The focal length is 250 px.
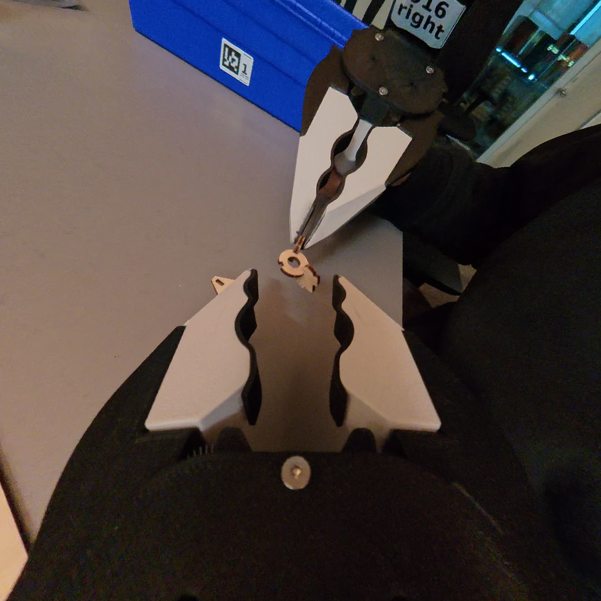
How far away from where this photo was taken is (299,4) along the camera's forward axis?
15.42 inches

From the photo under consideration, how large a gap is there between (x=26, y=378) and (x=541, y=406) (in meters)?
0.282

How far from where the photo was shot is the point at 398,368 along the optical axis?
0.078m

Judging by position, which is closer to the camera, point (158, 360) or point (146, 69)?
point (158, 360)

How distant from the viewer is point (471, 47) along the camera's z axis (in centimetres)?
163.5

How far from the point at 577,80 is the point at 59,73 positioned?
3975mm

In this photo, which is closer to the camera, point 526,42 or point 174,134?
point 174,134

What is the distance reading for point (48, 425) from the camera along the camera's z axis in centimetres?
11.7

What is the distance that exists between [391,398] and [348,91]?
196 millimetres

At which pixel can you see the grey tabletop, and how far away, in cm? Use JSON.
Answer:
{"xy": [130, 195], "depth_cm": 19.6}

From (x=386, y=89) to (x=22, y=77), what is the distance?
0.296 metres

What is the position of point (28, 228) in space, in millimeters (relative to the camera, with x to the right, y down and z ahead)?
(-168, -44, 155)

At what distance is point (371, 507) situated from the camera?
0.149ft

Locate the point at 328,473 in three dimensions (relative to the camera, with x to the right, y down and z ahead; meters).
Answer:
(0.006, 0.034, 0.050)

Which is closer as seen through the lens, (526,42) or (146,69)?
(146,69)

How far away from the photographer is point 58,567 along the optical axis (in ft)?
0.136

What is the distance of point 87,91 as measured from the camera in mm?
231

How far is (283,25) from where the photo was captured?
269 millimetres
